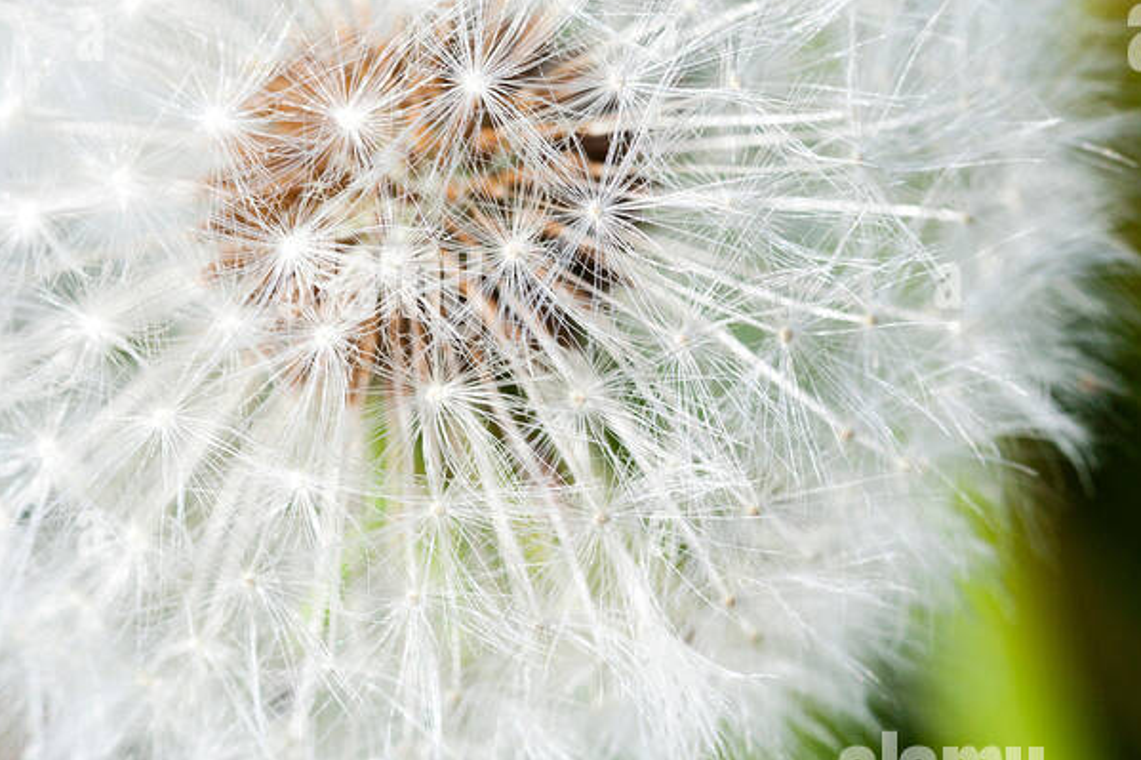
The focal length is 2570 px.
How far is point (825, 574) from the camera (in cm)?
8.0
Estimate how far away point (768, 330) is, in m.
0.079
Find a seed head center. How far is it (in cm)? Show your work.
Location: (425, 200)
Edges: (206, 231), (637, 176)
Size in pixels = sqrt((637 - 206)^2 + (231 - 176)^2) = 434 px
True size ≈ 1.3 cm
Distance from the camera = focal length * true size / size in pixels = 2570 * 1.3 / 434 = 7.7 cm
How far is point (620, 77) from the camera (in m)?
0.079
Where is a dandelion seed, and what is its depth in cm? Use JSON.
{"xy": [418, 218], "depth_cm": 7.9}
